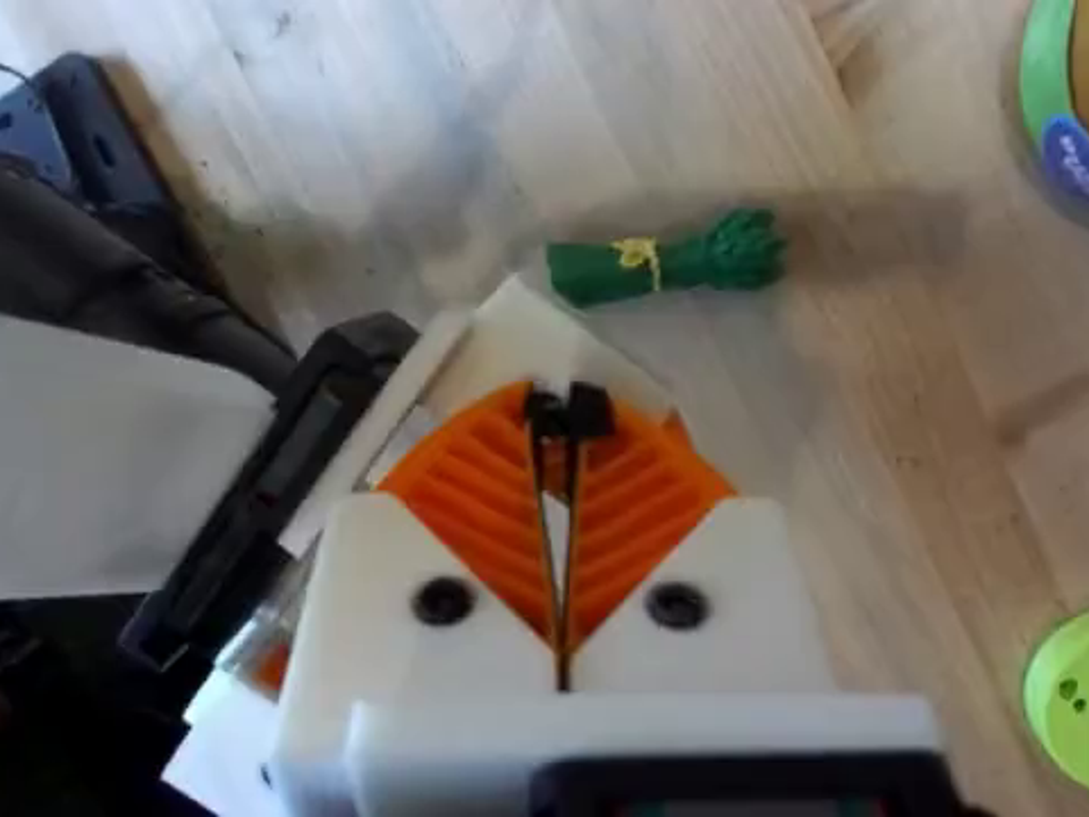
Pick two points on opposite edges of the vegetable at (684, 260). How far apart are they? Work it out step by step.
True span ≈ 9.7 cm
Opposite edges: (552, 286), (784, 242)
Span in pixels = √((784 − 552)² + (286 − 242)²) = 236 px
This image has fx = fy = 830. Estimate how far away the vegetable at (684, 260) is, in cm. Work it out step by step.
Depth = focal length × true span / span in pixels = 830 × 9.7 / 236 = 34.1 cm
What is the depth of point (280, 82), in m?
0.381
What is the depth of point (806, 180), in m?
0.361
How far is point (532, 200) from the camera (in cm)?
37.6
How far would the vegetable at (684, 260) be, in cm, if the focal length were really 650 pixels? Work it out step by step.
Depth = focal length × true span / span in pixels = 650 × 9.7 / 236 = 26.7 cm
